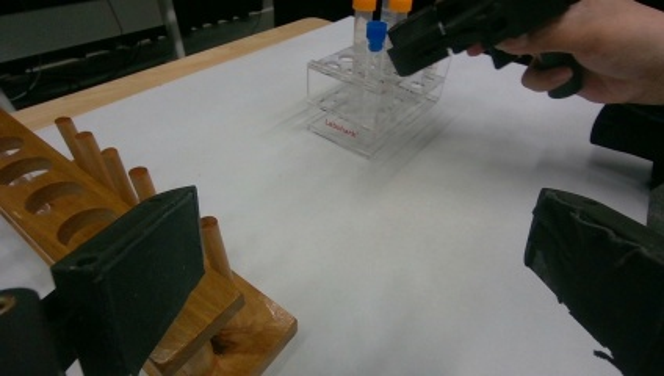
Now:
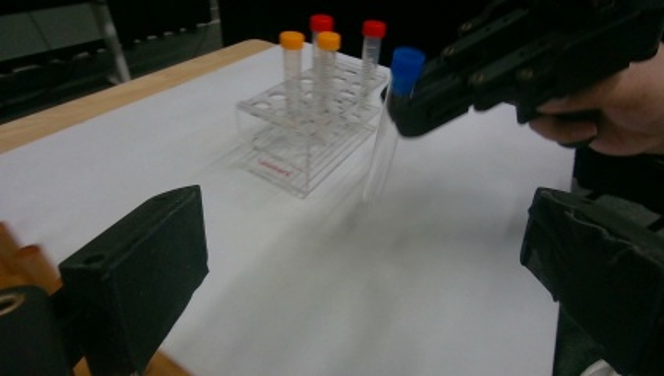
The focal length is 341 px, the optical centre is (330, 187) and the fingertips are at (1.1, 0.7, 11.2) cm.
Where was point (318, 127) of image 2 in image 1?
[389, 85]
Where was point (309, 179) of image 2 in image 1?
[376, 139]
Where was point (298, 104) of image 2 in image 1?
[367, 65]
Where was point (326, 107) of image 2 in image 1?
[394, 69]
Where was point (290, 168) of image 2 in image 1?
[357, 128]
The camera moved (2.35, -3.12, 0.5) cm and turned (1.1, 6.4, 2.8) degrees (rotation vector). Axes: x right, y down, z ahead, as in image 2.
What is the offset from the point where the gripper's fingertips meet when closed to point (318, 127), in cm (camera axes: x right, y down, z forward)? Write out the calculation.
Match in image 1: (389, 85)
Lens distortion: small
With the camera's turn undone = (389, 85) rotated by (-1.1, -6.4, -2.8) degrees = (345, 91)
Shift in y = 91 - 127 = -36 px
Pixels from centre = 91 - 187 = -96 px
Depth = (focal length * move down - pixels from centre * move ahead) / shift = (341 * (-3.12) - (-96) * 0.5) / (-36) = (-1063.92 - (-48)) / (-36) = -1015.92 / (-36) = 28.2 cm
Right of the camera = (x - centre x) * depth / focal length = (318 - 330) * 28.2 / 341 = -1.0 cm
Down from the camera = (y - centre y) * depth / focal length = (127 - 187) * 28.2 / 341 = -5.0 cm
Offset = (right, down, depth) - fingertips = (-1.0, -5.0, 28.2) - (1.1, 0.7, 11.2) = (-2.1, -5.7, 17.0) cm
Would closing now pinch that exact spot? no
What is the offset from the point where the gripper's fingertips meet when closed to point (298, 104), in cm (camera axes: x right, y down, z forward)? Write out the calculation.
Match in image 1: (367, 65)
Lens distortion: small
With the camera's turn undone = (367, 65) rotated by (-1.1, -6.4, -2.8) degrees = (323, 72)
Shift in y = 72 - 104 = -32 px
Pixels from centre = 72 - 187 = -115 px
Depth = (focal length * move down - pixels from centre * move ahead) / shift = (341 * (-3.12) - (-115) * 0.5) / (-32) = (-1063.92 - (-57.5)) / (-32) = -1006.42 / (-32) = 31.5 cm
Right of the camera = (x - centre x) * depth / focal length = (298 - 330) * 31.5 / 341 = -3.0 cm
Down from the camera = (y - centre y) * depth / focal length = (104 - 187) * 31.5 / 341 = -7.7 cm
Offset = (right, down, depth) - fingertips = (-3.0, -7.7, 31.5) - (1.1, 0.7, 11.2) = (-4.1, -8.4, 20.3) cm
Would closing now pinch that exact spot? no
